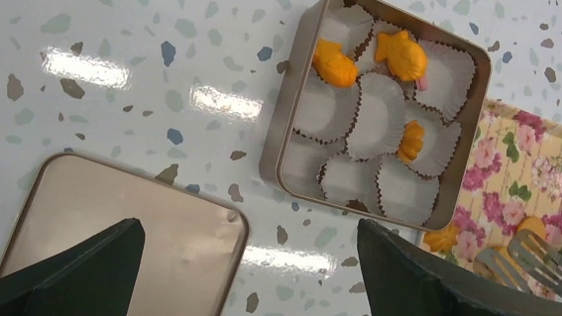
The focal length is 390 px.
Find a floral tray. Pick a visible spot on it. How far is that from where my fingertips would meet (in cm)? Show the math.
Where the fingertips would meet: pixel (248, 226), depth ≈ 14.8 cm
Floral tray: pixel (522, 168), depth ≈ 45.8 cm
Forward = object depth − fingertip depth = 45.8 − 14.8 = 31.0 cm
Right of the fingertips ≈ 31.0 cm
Down from the fingertips ≈ -1.7 cm
Distance = √(forward² + right² + down²) = √(31.0² + 31.0² + (-1.7)²) = 43.9 cm
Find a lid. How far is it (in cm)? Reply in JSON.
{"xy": [79, 196], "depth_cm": 32.4}
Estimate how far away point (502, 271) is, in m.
0.438
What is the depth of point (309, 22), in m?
0.341
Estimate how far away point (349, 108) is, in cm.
36.6
